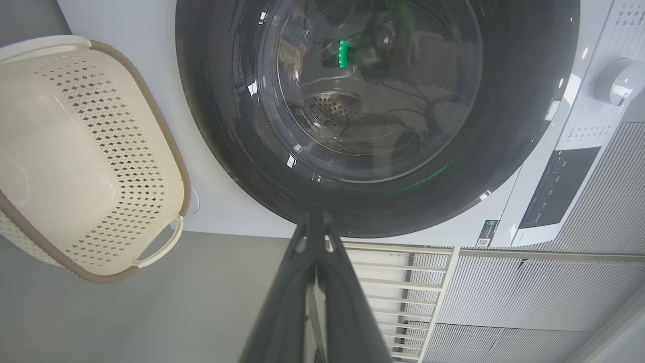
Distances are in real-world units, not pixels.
<question>Length of the straight line joining pixel (57, 213) and pixel (466, 179)?</question>
<answer>59.8 cm</answer>
<question>Length of the straight line joining pixel (162, 308) and pixel (361, 160)?</question>
<answer>53.7 cm</answer>
<question>Length of the straight line joining pixel (83, 107) and pixel (472, 29)?</question>
<answer>54.6 cm</answer>
<question>I need to know which of pixel (472, 29) and pixel (466, 179) is farther from the camera.</question>
<answer>pixel (466, 179)</answer>
